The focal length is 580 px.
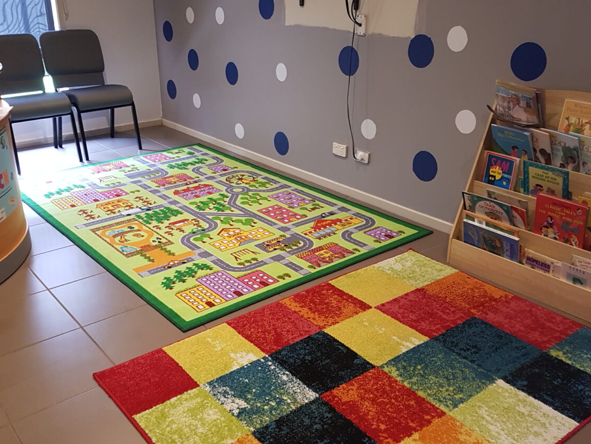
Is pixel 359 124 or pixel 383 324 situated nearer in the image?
pixel 383 324

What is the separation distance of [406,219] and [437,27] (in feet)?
3.96

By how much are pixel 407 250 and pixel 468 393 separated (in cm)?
126

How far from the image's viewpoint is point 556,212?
286 cm

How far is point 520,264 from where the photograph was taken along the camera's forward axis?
2.99 m

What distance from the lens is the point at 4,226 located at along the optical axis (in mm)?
3029

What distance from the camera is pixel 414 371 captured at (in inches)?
95.1

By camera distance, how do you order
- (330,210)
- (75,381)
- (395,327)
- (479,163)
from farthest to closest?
(330,210) → (479,163) → (395,327) → (75,381)

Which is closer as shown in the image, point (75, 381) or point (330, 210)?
point (75, 381)

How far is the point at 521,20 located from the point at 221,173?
2.46 metres

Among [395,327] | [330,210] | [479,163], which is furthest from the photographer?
[330,210]

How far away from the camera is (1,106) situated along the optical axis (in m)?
3.22

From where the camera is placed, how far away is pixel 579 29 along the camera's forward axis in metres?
2.86

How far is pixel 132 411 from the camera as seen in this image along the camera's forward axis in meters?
2.13

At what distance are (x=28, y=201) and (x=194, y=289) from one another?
1.80 meters

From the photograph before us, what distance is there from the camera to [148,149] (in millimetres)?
5271

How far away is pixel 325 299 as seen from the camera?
2919 millimetres

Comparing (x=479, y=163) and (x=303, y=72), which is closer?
(x=479, y=163)

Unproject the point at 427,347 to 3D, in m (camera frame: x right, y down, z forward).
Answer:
(0.57, 0.55, 2.57)

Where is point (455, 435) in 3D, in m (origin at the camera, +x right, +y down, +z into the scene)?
(0.56, 0.75, 2.09)

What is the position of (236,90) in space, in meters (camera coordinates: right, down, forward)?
(-0.51, -1.12, 4.95)

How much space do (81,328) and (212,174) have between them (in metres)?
2.20

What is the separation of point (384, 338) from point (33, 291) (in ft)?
5.83
